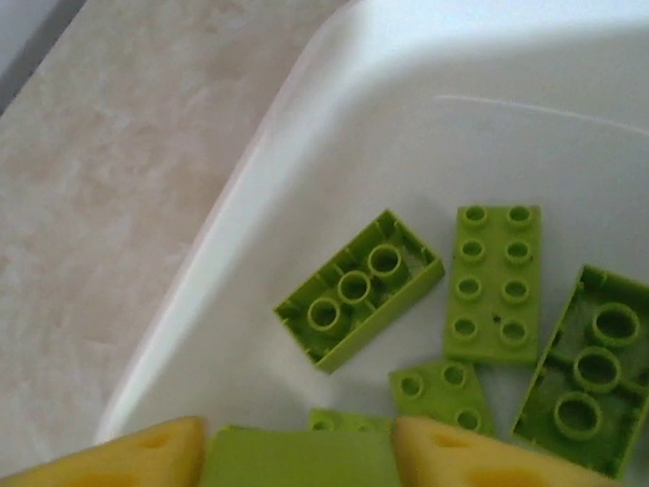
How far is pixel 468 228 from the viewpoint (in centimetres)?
19.7

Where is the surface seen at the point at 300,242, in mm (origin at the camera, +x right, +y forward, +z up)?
(-11, 226, 1)

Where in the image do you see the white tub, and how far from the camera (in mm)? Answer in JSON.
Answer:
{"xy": [546, 102], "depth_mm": 210}

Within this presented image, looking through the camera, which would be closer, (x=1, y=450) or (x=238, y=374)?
(x=238, y=374)

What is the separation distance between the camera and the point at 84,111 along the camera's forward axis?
335 mm

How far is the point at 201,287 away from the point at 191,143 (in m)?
0.137

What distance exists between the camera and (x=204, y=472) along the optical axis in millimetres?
78

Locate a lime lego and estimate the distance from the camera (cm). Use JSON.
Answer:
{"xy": [299, 466], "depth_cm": 7.9}

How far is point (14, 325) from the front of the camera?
279mm

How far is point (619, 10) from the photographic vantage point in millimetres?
167

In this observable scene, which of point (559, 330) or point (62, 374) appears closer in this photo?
point (559, 330)

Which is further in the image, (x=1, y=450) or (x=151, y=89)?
(x=151, y=89)

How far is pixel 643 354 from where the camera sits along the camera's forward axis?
160 millimetres

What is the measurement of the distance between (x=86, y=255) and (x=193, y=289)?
141 millimetres

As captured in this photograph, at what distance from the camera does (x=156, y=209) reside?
10.95 inches

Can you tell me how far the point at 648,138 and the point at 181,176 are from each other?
0.739 feet

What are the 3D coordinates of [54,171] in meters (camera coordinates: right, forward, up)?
(-0.183, 0.321, 0.049)

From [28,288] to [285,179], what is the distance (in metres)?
0.192

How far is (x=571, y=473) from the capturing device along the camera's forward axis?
69mm
